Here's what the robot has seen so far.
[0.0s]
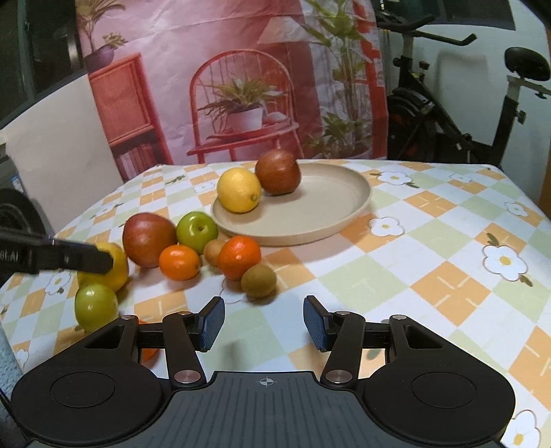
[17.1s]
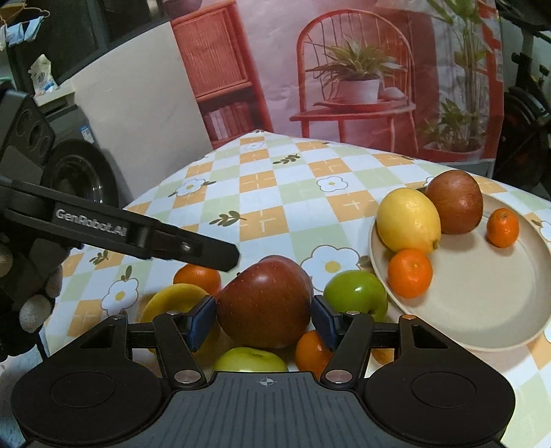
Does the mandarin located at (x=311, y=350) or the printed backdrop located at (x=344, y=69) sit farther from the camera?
The printed backdrop.
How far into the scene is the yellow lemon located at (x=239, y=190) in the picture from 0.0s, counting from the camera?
299 millimetres.
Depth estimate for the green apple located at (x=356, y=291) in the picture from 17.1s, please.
150 millimetres.
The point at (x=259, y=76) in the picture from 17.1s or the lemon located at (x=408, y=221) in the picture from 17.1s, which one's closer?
The lemon located at (x=408, y=221) in the picture from 17.1s.
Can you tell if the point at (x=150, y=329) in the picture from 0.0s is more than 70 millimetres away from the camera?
Yes.
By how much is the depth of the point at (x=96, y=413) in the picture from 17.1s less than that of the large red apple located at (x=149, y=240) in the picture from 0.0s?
205 millimetres.
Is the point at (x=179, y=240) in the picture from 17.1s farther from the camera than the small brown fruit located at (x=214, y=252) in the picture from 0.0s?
No.
